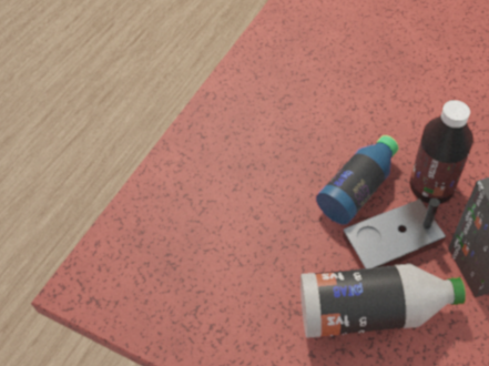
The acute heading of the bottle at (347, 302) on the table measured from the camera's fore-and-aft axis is 88°.
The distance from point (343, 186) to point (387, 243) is 9 cm.
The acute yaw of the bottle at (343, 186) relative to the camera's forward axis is 46°.
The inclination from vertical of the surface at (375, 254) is 90°.
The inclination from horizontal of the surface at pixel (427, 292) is 36°.
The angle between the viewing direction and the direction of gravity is 35°.
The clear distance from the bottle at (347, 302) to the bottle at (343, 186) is 7 cm.
